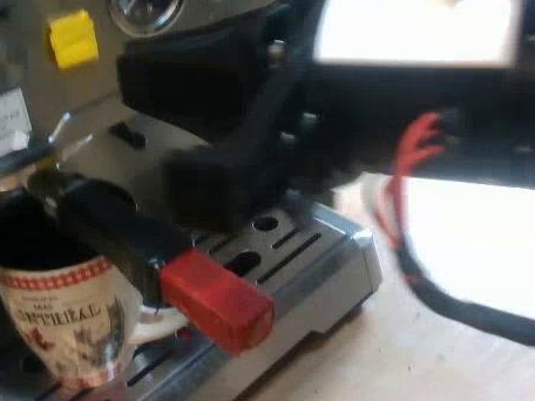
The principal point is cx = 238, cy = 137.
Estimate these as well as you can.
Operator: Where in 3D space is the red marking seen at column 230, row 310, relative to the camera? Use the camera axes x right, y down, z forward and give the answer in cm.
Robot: (-0.3, 6.4, 26.5)
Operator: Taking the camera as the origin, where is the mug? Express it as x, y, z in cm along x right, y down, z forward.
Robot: (-8.1, 9.0, 36.2)
